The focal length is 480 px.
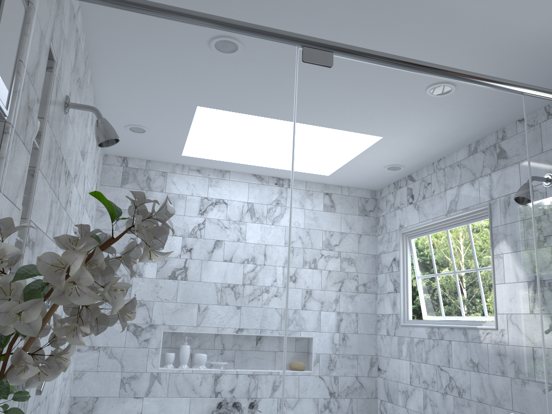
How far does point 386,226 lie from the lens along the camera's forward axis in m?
6.17

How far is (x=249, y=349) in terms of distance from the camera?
530 cm

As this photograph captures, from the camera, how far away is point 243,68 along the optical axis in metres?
5.72

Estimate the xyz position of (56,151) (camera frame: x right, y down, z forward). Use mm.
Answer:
(-2235, -568, 4864)

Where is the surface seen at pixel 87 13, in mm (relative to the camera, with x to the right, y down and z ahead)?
(-2174, -2230, 5500)

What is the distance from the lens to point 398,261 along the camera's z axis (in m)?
5.73

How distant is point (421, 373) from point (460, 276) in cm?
115

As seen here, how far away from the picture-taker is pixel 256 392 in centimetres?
493

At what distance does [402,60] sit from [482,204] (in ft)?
14.1

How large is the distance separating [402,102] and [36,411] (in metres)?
4.85

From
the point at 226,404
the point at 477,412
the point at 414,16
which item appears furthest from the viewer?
the point at 226,404

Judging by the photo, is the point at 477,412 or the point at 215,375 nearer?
the point at 477,412

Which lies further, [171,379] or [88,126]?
[88,126]

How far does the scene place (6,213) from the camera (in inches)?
163

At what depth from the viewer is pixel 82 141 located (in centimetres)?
545

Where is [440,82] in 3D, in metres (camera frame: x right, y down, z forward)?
(1.92, -1.46, 5.58)

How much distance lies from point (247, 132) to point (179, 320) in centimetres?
271

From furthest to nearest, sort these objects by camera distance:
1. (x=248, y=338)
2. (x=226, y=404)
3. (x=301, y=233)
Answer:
(x=301, y=233), (x=248, y=338), (x=226, y=404)

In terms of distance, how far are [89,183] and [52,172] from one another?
0.90 m

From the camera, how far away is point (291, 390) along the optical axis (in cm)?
497

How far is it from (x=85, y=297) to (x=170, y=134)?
567 centimetres

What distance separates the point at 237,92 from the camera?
19.1 ft

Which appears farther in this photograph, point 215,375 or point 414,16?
point 215,375
